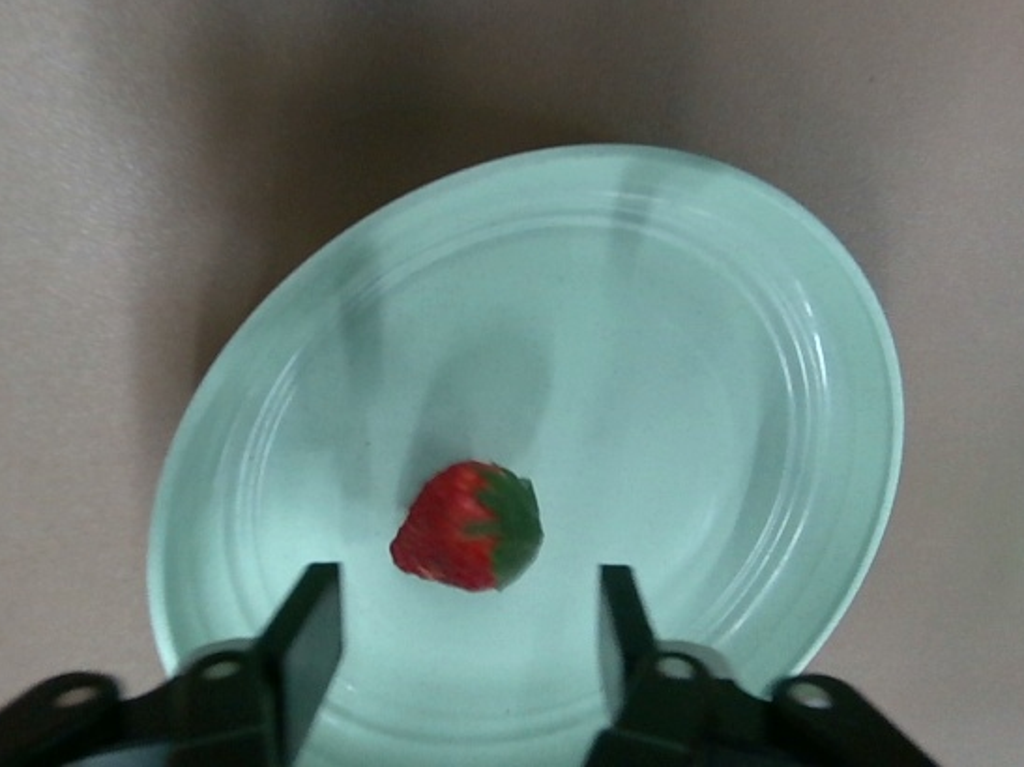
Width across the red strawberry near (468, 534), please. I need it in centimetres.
3.4 centimetres

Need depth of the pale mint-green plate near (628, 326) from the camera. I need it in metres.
0.193 metres

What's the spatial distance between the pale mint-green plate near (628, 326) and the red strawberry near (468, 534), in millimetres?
67 millimetres

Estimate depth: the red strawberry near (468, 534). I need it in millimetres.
173 millimetres

